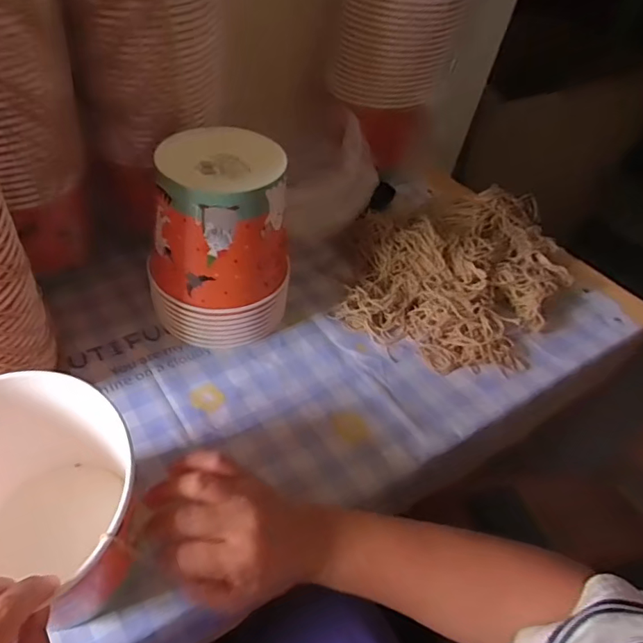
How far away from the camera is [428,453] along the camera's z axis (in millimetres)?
547

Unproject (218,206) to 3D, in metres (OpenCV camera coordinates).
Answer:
(-0.098, -0.105, 0.473)

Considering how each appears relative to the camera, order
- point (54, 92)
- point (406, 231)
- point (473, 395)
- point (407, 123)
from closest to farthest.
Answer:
1. point (54, 92)
2. point (473, 395)
3. point (406, 231)
4. point (407, 123)

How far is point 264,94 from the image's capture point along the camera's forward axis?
0.80 meters

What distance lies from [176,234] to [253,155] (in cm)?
11.3

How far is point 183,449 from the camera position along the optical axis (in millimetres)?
489

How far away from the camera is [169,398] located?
1.740 feet

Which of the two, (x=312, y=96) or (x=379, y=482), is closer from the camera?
(x=379, y=482)

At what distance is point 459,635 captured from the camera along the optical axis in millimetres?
384

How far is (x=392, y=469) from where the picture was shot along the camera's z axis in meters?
0.53

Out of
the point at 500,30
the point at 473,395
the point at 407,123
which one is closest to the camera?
the point at 473,395

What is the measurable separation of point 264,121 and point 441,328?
0.44m

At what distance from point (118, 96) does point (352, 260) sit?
35.1 cm

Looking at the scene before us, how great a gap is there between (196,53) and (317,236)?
0.28m

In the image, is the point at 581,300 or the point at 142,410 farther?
the point at 581,300

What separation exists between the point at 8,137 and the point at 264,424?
0.38 meters

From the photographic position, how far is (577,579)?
38.0 centimetres

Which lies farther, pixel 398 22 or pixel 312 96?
pixel 312 96

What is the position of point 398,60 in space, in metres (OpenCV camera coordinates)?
(0.099, -0.357, 0.746)

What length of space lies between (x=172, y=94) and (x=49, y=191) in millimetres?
167

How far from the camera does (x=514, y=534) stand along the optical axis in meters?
0.87

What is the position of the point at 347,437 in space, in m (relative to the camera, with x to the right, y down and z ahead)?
(0.023, 0.119, 0.531)

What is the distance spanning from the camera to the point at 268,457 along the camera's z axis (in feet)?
1.62
